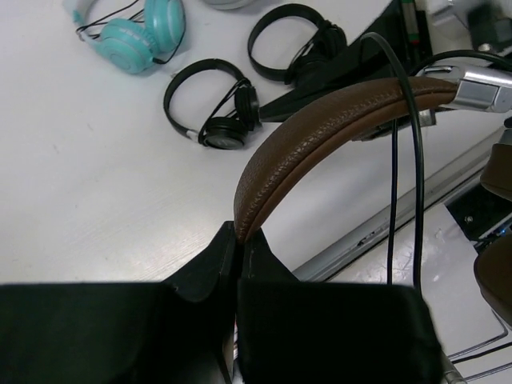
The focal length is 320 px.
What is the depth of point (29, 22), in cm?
54.5
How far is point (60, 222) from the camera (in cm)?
48.7
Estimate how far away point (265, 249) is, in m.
0.108
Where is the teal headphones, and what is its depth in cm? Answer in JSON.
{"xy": [130, 46], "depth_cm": 47.8}
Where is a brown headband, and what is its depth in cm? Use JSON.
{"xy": [340, 116], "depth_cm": 10.5}
